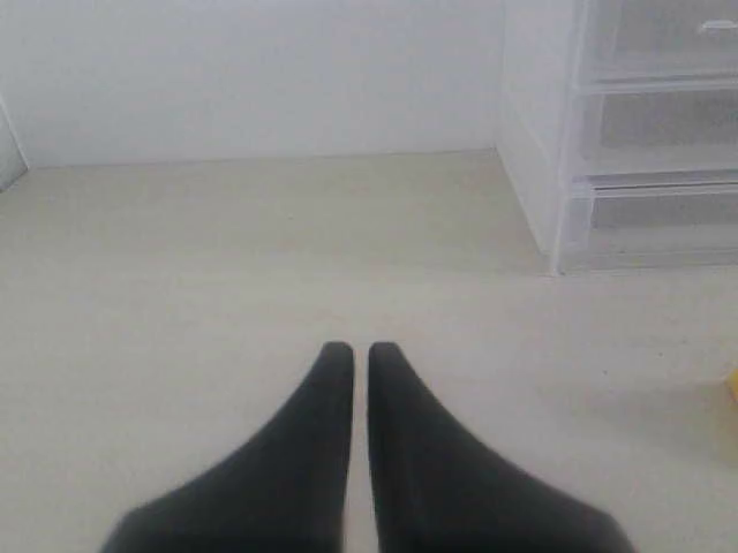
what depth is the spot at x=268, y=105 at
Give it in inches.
25.8 inches
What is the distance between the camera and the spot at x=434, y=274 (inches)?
18.5 inches
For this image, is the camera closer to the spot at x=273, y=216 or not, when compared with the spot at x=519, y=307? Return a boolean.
false
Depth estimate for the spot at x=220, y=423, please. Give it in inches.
13.8 inches
